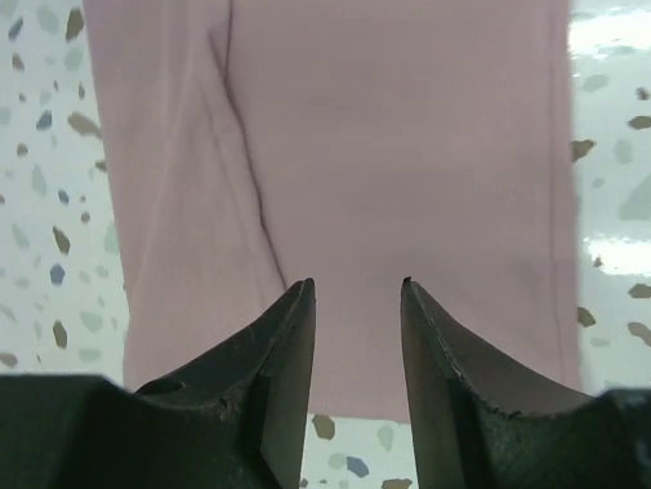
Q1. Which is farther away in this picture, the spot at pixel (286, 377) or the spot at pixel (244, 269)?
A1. the spot at pixel (244, 269)

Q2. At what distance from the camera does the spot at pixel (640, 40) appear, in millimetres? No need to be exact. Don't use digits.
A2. two hundred nine millimetres

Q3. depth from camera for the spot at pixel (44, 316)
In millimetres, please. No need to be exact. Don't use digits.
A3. three hundred seventy-six millimetres

